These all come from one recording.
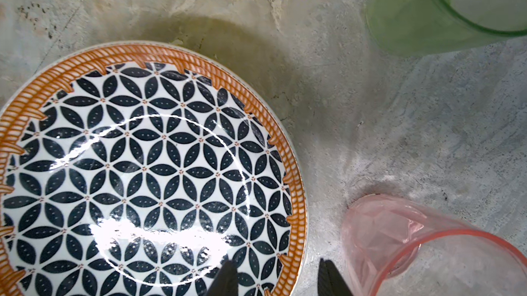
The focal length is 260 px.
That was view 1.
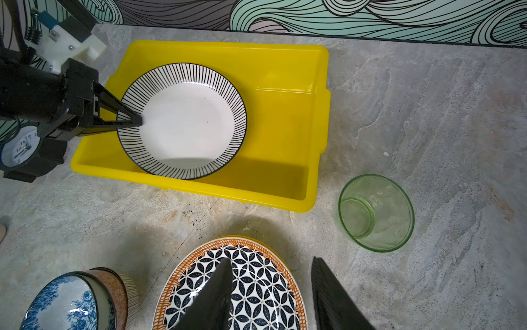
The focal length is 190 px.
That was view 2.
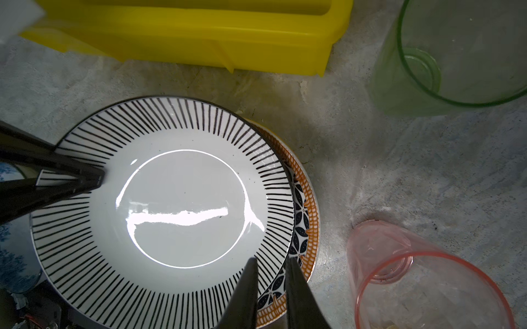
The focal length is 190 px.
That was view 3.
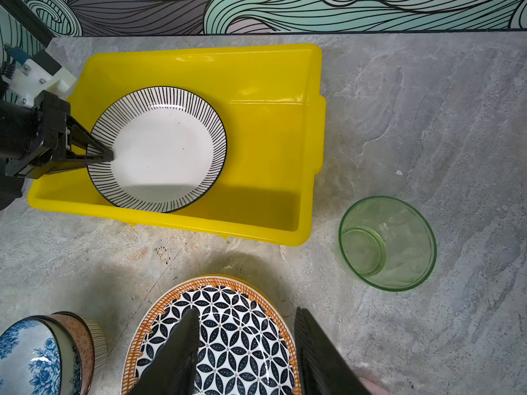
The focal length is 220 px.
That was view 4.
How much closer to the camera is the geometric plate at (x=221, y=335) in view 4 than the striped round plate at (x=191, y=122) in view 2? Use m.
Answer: 0.071
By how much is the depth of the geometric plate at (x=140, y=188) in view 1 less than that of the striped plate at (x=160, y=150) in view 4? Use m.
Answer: 0.186
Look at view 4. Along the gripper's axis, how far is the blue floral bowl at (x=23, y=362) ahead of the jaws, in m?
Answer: 0.093
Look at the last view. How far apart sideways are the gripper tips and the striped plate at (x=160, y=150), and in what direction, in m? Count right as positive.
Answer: -0.138
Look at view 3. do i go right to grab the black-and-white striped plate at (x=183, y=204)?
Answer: nope
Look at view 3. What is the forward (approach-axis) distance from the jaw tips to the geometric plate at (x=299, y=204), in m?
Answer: 0.073
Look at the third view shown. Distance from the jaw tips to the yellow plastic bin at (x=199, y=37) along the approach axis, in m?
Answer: 0.089
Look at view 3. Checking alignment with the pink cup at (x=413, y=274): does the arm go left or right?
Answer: right
